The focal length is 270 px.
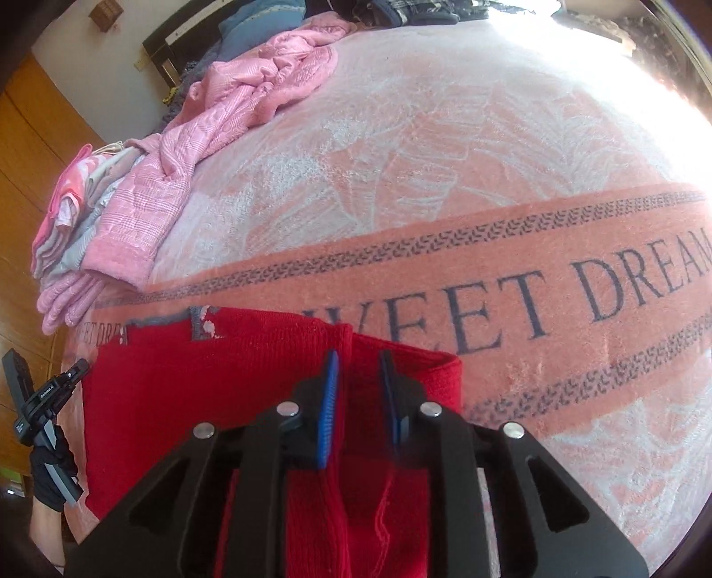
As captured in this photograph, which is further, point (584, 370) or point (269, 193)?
point (269, 193)

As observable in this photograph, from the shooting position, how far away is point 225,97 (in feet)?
1.259

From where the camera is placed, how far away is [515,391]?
0.375ft

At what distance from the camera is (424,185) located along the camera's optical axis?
194 millimetres

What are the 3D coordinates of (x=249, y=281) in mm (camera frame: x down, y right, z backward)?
(-9, -85, -206)

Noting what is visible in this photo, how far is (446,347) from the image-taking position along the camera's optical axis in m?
0.138

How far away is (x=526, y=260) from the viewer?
142 millimetres

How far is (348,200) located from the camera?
0.694ft

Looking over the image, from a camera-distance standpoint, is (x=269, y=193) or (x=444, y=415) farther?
(x=269, y=193)

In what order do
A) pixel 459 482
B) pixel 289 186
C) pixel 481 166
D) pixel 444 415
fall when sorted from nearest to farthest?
pixel 459 482, pixel 444 415, pixel 481 166, pixel 289 186

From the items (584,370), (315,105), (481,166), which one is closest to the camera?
(584,370)

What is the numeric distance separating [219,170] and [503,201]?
14.17 inches

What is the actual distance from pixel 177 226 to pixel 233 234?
0.138 m

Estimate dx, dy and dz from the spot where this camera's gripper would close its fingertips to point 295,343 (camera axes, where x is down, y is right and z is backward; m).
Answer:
(-0.006, -0.037, -0.028)

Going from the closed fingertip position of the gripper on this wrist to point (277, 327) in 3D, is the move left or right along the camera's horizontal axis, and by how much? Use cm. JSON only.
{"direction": "left", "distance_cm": 5.2}

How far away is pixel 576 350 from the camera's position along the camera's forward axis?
0.359 feet

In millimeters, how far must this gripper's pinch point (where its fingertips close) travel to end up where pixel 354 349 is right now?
19

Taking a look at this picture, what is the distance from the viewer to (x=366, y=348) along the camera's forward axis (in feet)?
0.474

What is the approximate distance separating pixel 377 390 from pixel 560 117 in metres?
0.311

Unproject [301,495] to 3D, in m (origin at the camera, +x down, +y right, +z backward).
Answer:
(0.102, -0.028, -0.108)

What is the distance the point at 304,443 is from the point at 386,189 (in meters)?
0.188

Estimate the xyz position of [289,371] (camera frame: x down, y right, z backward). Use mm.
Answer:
(45, -39, -150)

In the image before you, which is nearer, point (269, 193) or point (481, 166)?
point (481, 166)

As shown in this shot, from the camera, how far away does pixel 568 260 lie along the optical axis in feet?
0.428

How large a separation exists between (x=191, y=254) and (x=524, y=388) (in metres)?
0.313

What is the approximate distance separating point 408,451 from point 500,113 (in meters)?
0.297

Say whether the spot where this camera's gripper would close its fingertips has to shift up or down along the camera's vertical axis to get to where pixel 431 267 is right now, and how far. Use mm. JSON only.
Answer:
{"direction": "up", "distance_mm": 51}
